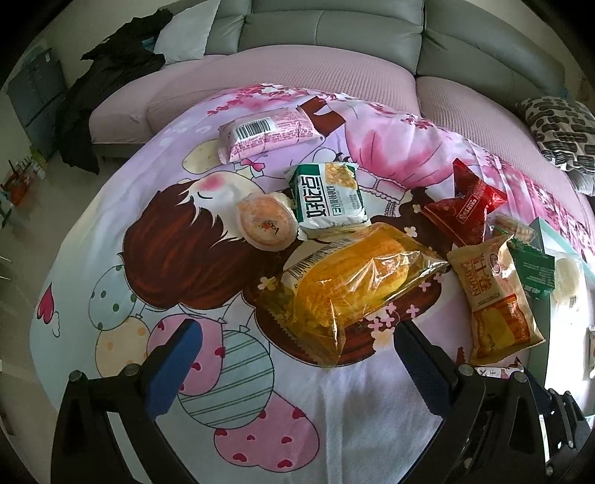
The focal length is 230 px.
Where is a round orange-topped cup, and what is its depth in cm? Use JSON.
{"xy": [265, 223], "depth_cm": 16.3}
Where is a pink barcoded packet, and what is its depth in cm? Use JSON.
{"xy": [267, 132], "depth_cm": 19.2}
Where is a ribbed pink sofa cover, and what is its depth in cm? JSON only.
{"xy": [297, 67], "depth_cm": 42.2}
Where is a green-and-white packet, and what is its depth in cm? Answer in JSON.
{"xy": [327, 194], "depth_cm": 17.1}
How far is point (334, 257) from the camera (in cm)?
12.0
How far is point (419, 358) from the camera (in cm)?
7.8
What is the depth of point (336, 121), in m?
0.25
